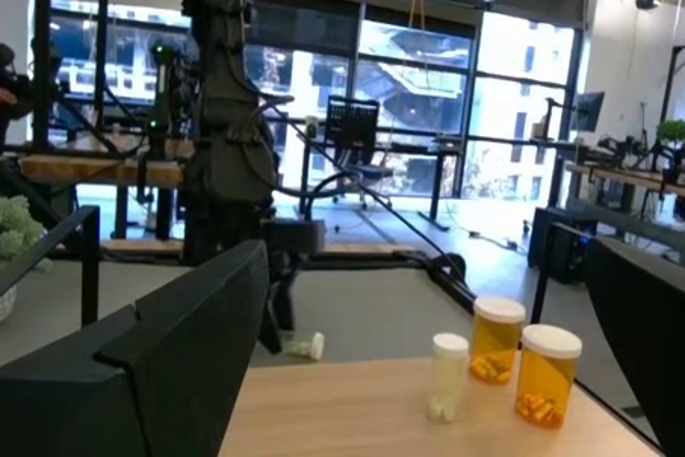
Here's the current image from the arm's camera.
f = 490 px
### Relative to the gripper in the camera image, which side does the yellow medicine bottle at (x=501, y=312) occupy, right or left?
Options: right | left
right

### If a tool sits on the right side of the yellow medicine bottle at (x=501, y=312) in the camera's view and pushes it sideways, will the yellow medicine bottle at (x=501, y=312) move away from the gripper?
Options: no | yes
no

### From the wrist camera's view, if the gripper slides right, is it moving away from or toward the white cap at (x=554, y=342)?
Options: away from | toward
toward

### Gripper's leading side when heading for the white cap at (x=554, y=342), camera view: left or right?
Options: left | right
right

